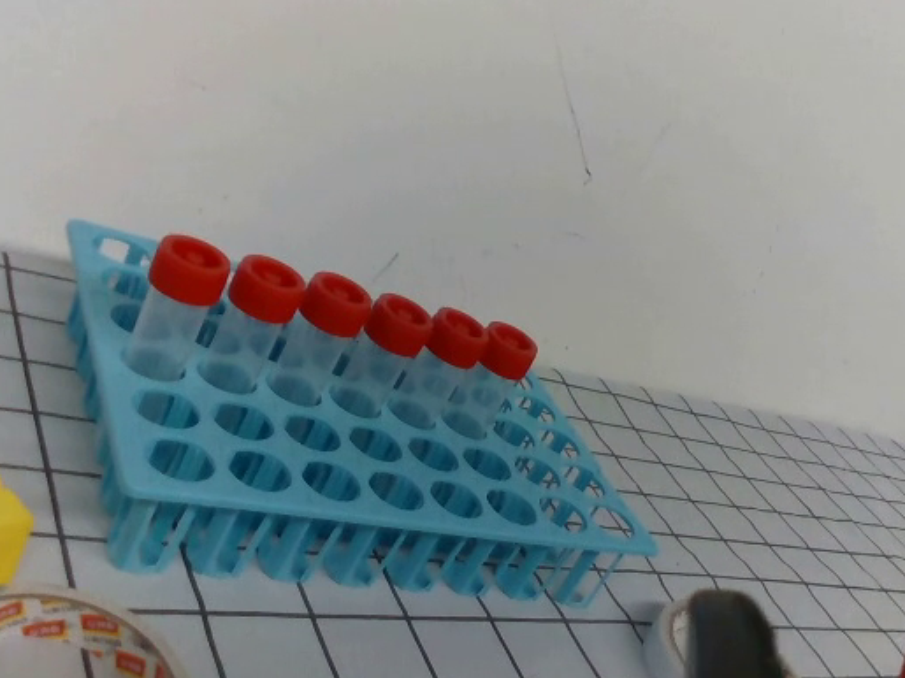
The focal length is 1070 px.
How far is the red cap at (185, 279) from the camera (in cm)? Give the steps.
Actual size ≈ 2.9 cm
Endpoints: (178, 301), (200, 241)
Size in the image = √((200 − 178)² + (301 − 241)²) = 64 px
Depth = focal length × actual size / size in the image = 1070 × 2.9 / 64 = 48.5 cm
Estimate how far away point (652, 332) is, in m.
0.843
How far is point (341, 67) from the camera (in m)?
0.615
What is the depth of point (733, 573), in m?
0.709
